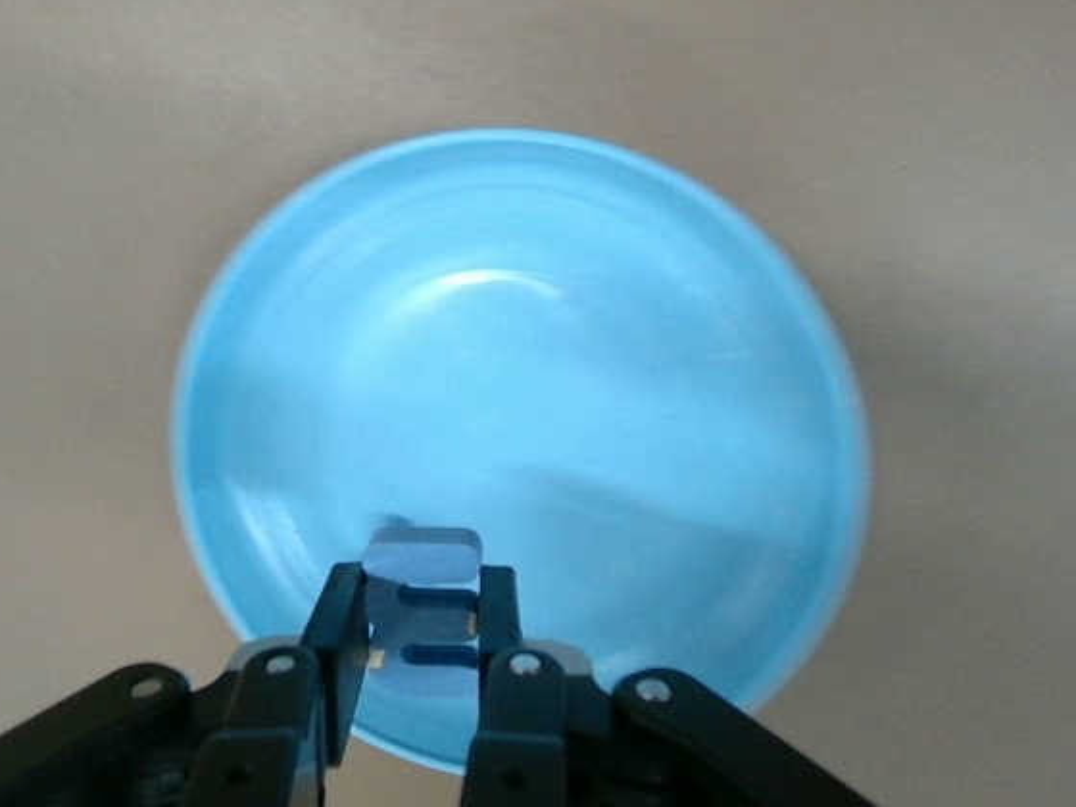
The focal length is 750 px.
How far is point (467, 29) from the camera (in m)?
0.220
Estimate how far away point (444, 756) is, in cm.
23.7
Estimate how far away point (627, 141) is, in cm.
21.9
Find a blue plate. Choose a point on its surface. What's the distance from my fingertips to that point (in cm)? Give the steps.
Where the fingertips would meet: at (420, 635), depth ≈ 16.4 cm
Blue plate: at (523, 337), depth ≈ 22.9 cm
Forward = object depth - fingertip depth = 22.9 - 16.4 = 6.5 cm
Right of the fingertips ≈ 2.8 cm
Down from the fingertips ≈ -6.7 cm
Distance = √(forward² + right² + down²) = √(6.5² + 2.8² + (-6.7)²) = 9.7 cm
